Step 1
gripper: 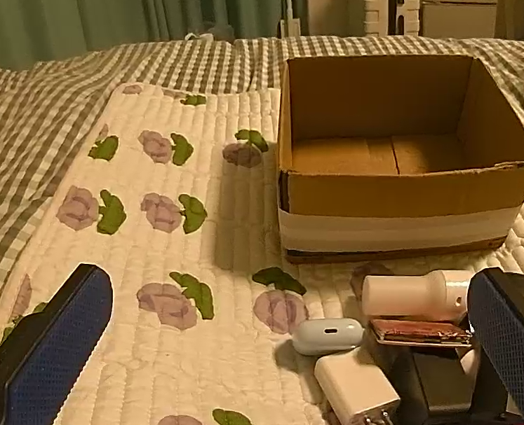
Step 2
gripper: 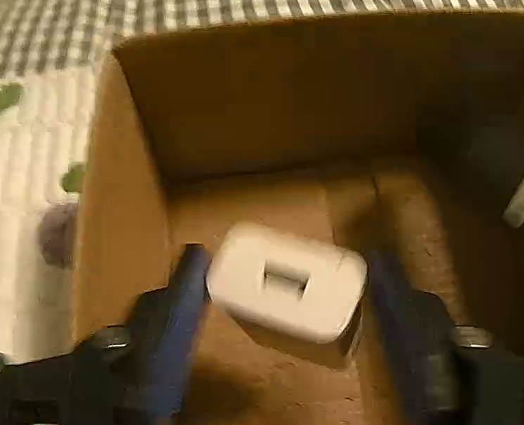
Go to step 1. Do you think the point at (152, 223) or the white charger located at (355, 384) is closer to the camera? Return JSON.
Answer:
{"value": "white charger located at (355, 384)"}
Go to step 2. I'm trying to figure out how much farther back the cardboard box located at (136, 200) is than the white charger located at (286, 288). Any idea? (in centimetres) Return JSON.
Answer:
{"value_cm": 7.2}
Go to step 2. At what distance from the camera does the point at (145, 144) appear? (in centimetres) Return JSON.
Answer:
{"value_cm": 20.2}
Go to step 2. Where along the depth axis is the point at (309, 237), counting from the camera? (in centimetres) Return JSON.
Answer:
{"value_cm": 23.6}
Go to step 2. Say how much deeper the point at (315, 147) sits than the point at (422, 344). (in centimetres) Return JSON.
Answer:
{"value_cm": 15.5}
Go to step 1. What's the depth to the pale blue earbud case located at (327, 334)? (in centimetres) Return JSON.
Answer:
{"value_cm": 28.5}
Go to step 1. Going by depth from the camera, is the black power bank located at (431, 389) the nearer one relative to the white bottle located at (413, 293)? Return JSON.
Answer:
{"value": true}
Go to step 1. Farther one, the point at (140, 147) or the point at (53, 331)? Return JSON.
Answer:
{"value": "point at (140, 147)"}
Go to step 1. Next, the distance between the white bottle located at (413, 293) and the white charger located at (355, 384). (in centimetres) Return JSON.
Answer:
{"value_cm": 9.4}
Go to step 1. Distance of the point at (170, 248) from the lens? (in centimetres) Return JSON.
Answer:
{"value_cm": 36.3}
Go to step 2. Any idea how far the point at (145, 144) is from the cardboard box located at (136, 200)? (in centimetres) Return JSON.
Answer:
{"value_cm": 3.5}
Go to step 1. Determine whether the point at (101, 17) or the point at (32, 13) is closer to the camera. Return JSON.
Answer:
{"value": "point at (32, 13)"}
